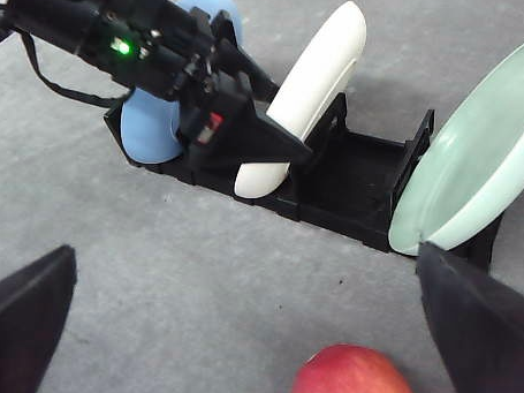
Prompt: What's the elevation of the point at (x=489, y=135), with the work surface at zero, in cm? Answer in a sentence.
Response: It's 6.3 centimeters up.

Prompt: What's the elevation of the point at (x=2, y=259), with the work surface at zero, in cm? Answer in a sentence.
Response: Its height is 0.0 centimeters.

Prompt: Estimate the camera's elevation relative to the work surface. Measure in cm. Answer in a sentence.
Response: It's 41.0 centimeters up.

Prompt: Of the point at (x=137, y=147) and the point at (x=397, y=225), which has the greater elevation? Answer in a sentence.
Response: It's the point at (x=137, y=147).

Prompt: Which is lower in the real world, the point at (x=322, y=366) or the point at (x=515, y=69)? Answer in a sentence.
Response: It's the point at (x=322, y=366).

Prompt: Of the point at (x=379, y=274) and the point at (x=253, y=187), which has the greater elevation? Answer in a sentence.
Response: It's the point at (x=253, y=187).

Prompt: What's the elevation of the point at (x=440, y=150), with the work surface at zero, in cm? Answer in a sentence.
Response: Its height is 3.5 centimeters.

